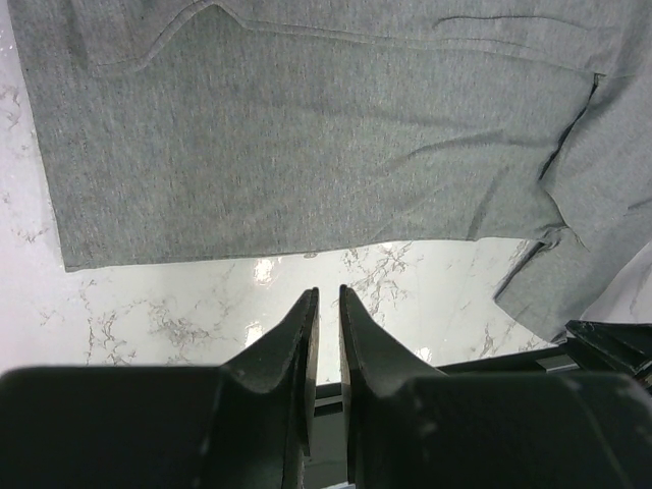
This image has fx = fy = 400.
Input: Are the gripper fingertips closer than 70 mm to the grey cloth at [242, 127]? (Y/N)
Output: N.
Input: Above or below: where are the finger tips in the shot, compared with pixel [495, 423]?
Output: Above.
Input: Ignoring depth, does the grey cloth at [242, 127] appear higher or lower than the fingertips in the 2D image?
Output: Higher.
